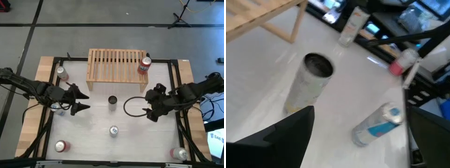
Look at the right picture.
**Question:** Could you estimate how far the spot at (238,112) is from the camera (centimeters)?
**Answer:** 29.9 cm

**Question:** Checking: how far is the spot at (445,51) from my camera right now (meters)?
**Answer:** 3.180 m

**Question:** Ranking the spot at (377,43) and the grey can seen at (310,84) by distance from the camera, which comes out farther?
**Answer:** the spot at (377,43)

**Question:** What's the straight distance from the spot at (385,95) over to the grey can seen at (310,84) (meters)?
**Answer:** 0.375 m

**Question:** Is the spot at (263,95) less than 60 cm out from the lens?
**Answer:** yes

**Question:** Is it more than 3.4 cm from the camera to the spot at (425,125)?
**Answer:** yes

